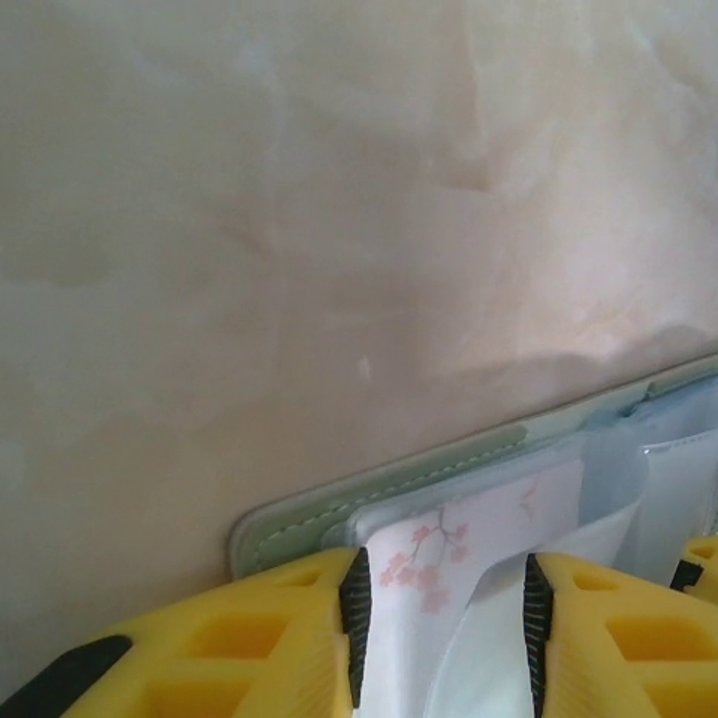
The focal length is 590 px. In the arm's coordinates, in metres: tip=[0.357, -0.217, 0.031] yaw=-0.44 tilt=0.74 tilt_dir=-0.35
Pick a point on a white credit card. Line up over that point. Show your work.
White credit card: pixel (468, 531)
Where the gripper would land: (402, 542)
Gap right in the picture ≈ 0.015 m
Gap up in the picture ≈ -0.005 m
Picture right, in the arm's axes = (cos(yaw), sin(yaw)) = (cos(-0.44), sin(-0.44)) = (0.905, -0.426)
Picture up, in the arm's axes = (-sin(yaw), cos(yaw)) = (0.426, 0.905)
Move = gap right · picture right + gap up · picture up = 0.015 · (0.905, -0.426) + (-0.005) · (0.426, 0.905) = (0.011, -0.011) m
Target = tip + move = (0.357, -0.217) + (0.011, -0.011) = (0.368, -0.228) m
Distance to move = √(0.011² + (-0.011)²) = 0.016 m
Lined up to begin with (within 0.02 m)? 0.016 < 0.02, so yes
